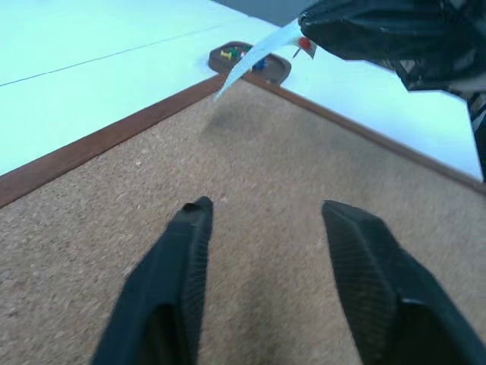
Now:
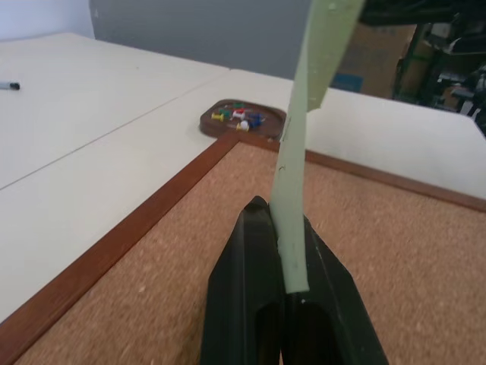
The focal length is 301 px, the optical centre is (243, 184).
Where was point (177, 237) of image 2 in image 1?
[171, 136]
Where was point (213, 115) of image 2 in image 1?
[222, 53]
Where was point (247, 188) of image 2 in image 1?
[237, 113]
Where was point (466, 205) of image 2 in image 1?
[423, 164]
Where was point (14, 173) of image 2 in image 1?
[37, 68]
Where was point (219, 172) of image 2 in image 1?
[216, 97]
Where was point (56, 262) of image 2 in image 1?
[70, 139]
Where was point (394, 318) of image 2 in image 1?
hidden
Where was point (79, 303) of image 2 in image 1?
[88, 163]
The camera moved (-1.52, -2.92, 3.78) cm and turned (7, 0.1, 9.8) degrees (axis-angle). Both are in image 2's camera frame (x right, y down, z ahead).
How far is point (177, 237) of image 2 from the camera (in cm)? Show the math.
In image 1: (171, 136)
Lens distortion: small
Without the rotation = (171, 136) rotated by (-7, -0.1, -9.8) degrees = (167, 186)
Parallax in y = 186 − 237 = -51 px
Pixels from centre = 186 − 184 = 2 px
Depth = (focal length × move down − pixels from centre × move ahead) / parallax = (301 × (-2.92) − 2 × 3.78) / (-51) = (-878.92 − 7.56) / (-51) = -886.48 / (-51) = 17.4 cm
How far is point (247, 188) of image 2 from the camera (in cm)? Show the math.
In image 1: (237, 113)
Lens distortion: small
Without the rotation = (237, 113) rotated by (-7, -0.1, -9.8) degrees = (228, 153)
Parallax in y = 153 − 188 = -35 px
Pixels from centre = 153 − 184 = -31 px
Depth = (focal length × move down − pixels from centre × move ahead) / parallax = (301 × (-2.92) − (-31) × 3.78) / (-35) = (-878.92 − (-117.18)) / (-35) = -761.74 / (-35) = 21.8 cm
